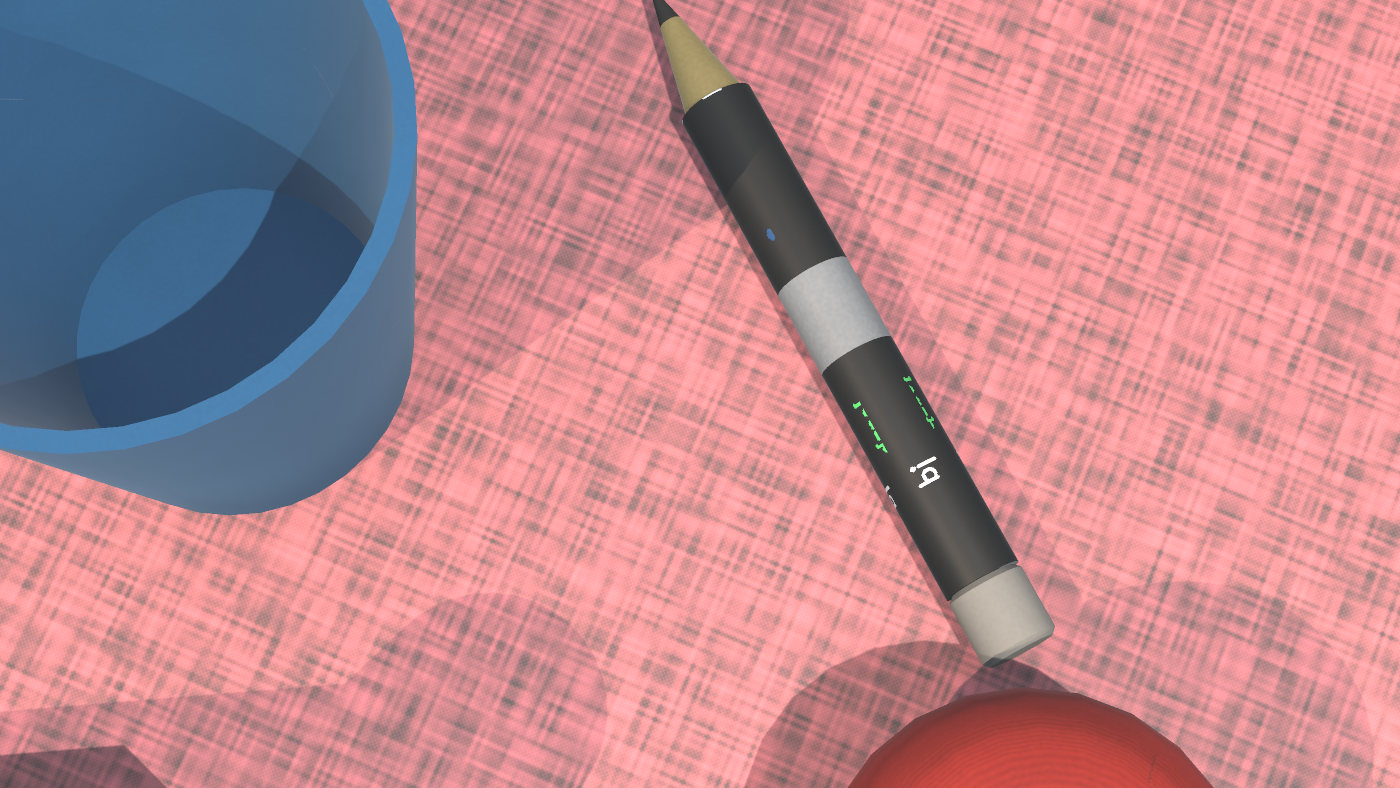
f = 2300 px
Prompt: The spot at pixel <385, 52> — depth? Use a full sentence.
Response: Looking through the camera, the spot at pixel <385, 52> is about 303 mm away.

Prompt: the depth at the spot at pixel <356, 34>? Use a full sentence.
Response: Seen from the camera, the spot at pixel <356, 34> lies at a depth of 319 mm.

Prompt: Could you work out the distance between the marker seen at <855, 354> and the spot at pixel <385, 52>? Use a full sentence.
Response: The actual distance between the marker seen at <855, 354> and the spot at pixel <385, 52> is close to 109 mm.

Prompt: what is distance of the marker seen at <855, 354> to the camera
Use a full sentence.
Response: The marker seen at <855, 354> appears at a camera distance of 380 mm.

Prompt: Tell me the distance from the viewpoint to the spot at pixel <8, 241>. Use a full sentence.
Response: From where the picture was taken, the spot at pixel <8, 241> is about 364 mm away.

Prompt: Work out how far the spot at pixel <414, 610> is from the camera's viewpoint. Use a full sentence.
Response: The distance between the lens and the spot at pixel <414, 610> is 383 mm.

